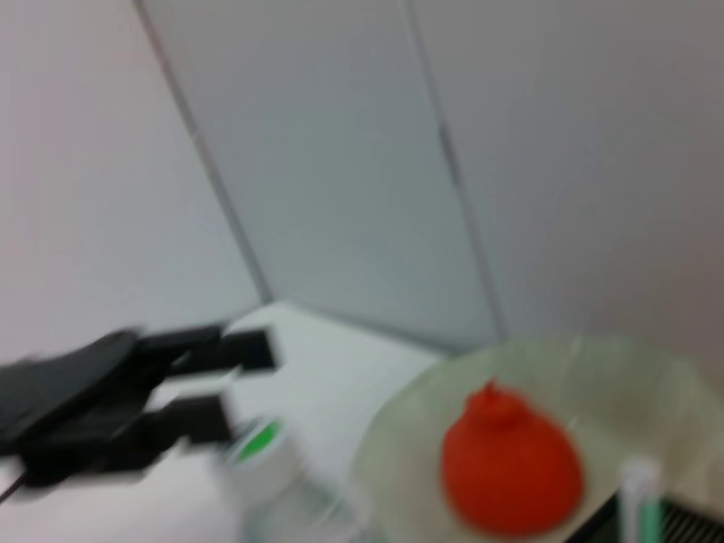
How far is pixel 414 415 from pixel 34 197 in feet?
1.69

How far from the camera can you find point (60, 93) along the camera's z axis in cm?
76.8

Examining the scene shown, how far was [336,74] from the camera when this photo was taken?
1.905ft

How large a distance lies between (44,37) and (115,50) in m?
0.08

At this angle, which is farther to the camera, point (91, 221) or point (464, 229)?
point (91, 221)

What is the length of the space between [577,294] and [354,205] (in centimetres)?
24.9

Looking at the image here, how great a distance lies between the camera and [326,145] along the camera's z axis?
0.65 metres

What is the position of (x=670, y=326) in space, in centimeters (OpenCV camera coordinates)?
(19.2, 3.4, 44.1)

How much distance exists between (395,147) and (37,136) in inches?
16.88

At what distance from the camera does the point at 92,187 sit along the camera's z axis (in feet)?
2.61

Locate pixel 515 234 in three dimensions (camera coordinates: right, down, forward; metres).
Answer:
(0.110, -0.029, 0.517)

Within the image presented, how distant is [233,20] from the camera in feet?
2.16

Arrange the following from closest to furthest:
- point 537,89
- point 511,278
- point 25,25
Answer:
point 537,89
point 511,278
point 25,25

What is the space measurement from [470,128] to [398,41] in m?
0.08

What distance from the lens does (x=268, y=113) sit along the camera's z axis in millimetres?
698

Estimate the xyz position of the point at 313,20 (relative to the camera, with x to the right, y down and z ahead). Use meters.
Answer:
(-0.046, -0.208, 0.567)

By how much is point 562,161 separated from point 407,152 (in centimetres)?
15.3

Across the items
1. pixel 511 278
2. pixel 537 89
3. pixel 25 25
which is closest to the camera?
pixel 537 89

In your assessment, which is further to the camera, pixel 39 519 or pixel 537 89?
pixel 39 519

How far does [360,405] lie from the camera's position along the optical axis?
24.40 inches

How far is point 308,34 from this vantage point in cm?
58.1

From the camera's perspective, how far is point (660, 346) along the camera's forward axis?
1.485 ft

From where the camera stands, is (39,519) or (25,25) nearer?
(39,519)
